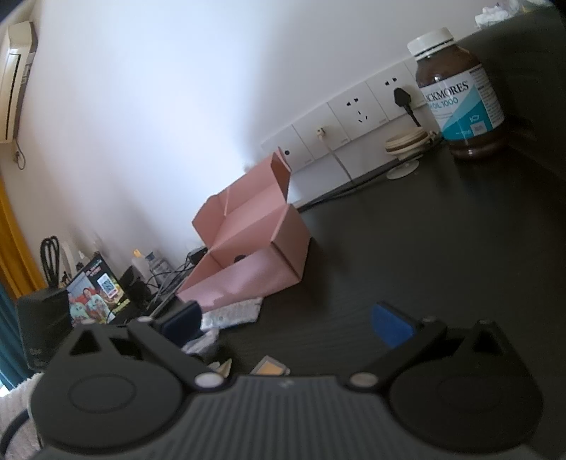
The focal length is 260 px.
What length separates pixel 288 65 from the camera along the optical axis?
41.9cm

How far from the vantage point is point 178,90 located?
51.3 centimetres

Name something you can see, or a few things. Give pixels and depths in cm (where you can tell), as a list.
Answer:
- phone (95, 293): 68.7 cm
- box (247, 255)

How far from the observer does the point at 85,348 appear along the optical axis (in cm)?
6.5

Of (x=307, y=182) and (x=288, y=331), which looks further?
(x=307, y=182)

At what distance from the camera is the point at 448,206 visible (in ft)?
0.73

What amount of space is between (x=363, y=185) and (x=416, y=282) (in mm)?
276

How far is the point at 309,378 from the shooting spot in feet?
0.19

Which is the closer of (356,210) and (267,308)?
(267,308)

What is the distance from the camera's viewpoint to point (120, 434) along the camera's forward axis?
0.03 meters

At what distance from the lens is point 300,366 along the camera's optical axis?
176mm

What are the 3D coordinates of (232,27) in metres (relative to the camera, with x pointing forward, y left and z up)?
(0.399, 0.110, 0.433)

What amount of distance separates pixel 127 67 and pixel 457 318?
844 mm

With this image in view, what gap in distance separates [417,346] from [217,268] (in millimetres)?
389

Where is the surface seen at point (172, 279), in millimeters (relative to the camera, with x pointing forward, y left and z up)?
(806, 376, -133)

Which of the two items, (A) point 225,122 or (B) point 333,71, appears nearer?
(B) point 333,71

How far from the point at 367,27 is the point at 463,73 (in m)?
0.24

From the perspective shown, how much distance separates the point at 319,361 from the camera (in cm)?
17.1
